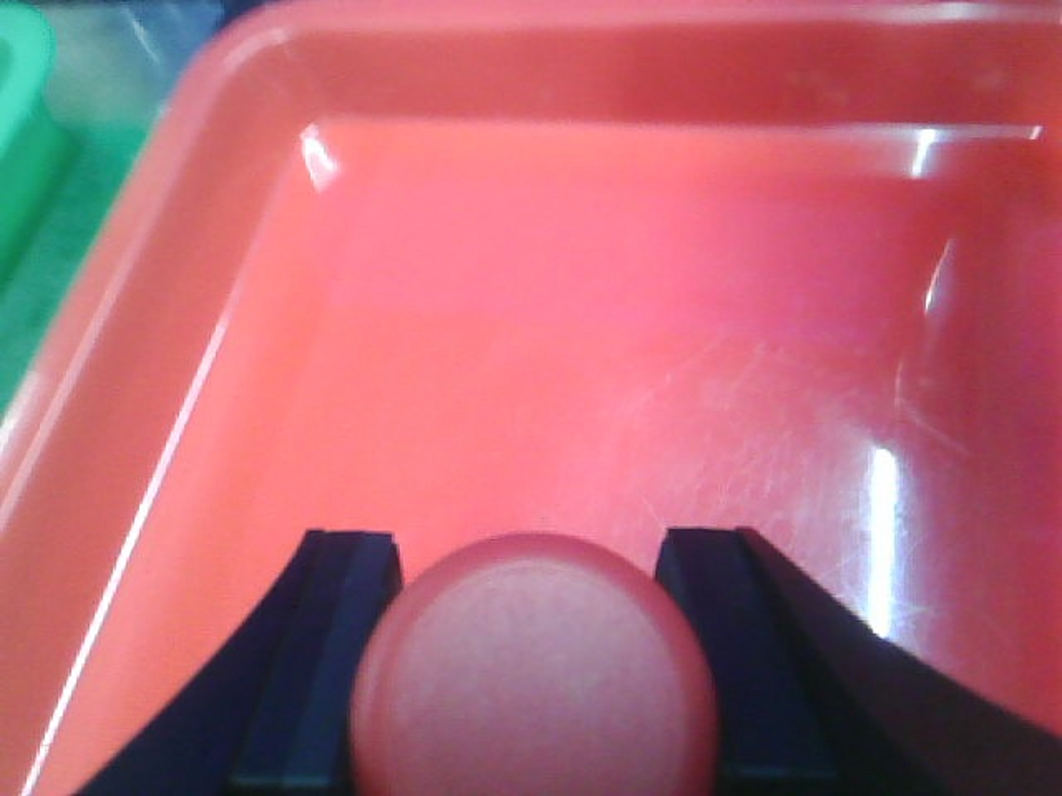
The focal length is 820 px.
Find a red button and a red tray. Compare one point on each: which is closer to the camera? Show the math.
Red button: at (533, 670), depth ≈ 7.9 cm
Red tray: at (455, 274), depth ≈ 22.5 cm
Comparison: 7.9 < 22.5
Closer to the camera: red button
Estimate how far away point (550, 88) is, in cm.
23.0
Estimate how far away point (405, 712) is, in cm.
7.8
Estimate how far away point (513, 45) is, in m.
0.223
